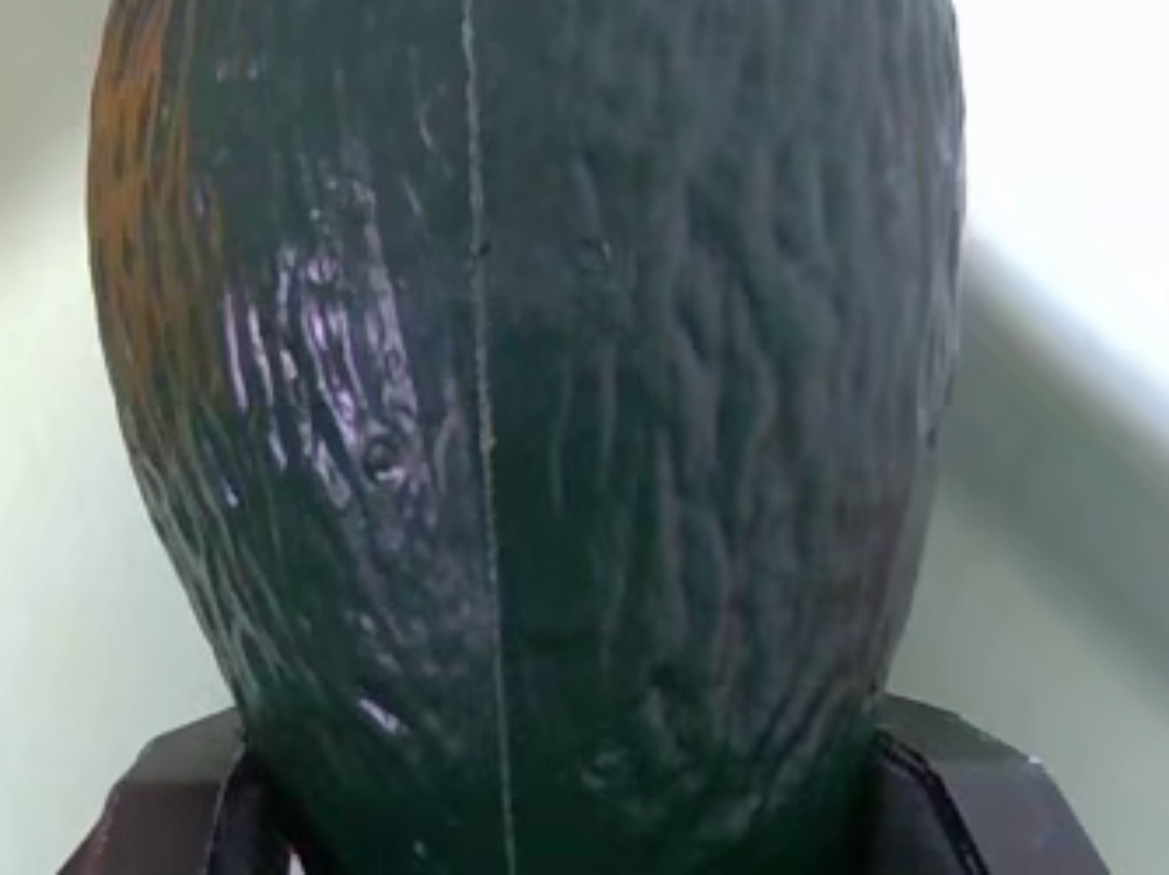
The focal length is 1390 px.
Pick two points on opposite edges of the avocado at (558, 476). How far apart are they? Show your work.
True span ≈ 4.2 cm
Endpoints: (138, 476), (932, 476)
Apparent span = 932 - 138 = 794 px
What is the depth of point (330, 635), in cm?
6.8
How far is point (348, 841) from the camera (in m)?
0.07
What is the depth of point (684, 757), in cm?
6.7
